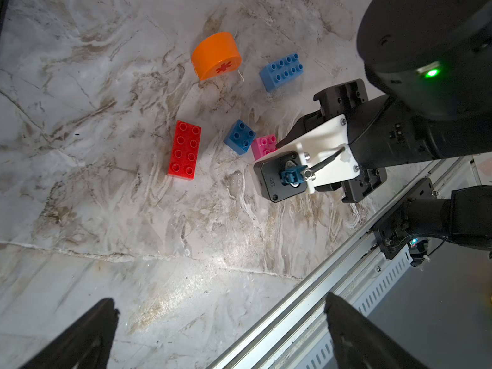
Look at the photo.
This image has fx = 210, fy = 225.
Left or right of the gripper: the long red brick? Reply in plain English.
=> Confirmed: left.
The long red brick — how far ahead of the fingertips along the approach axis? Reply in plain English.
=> Approximately 190 mm.
